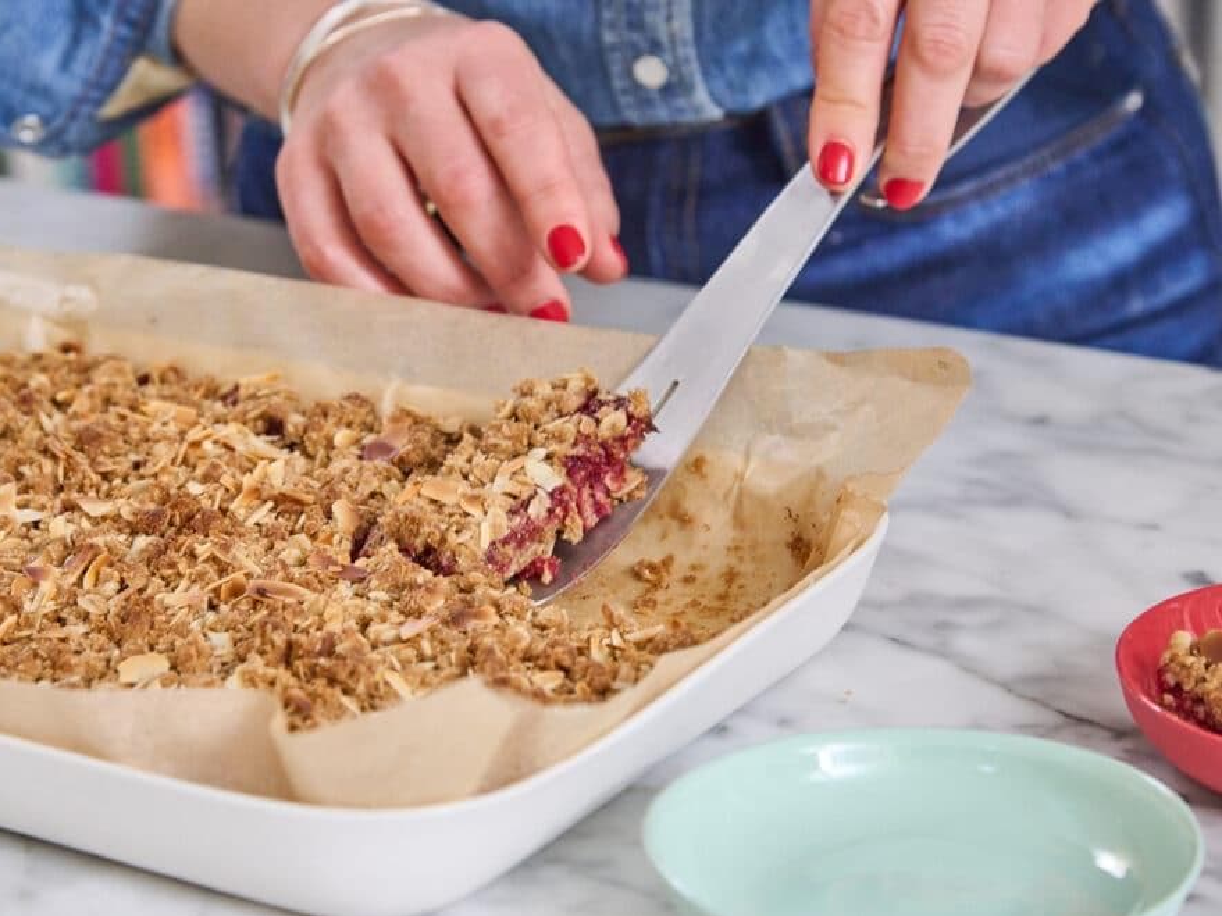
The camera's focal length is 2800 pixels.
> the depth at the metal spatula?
33.0 inches
